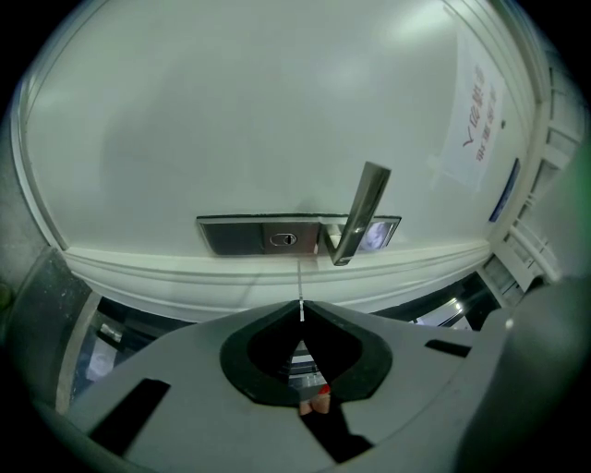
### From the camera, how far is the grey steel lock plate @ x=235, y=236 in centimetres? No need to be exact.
19cm

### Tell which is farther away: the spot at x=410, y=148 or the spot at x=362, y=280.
the spot at x=362, y=280

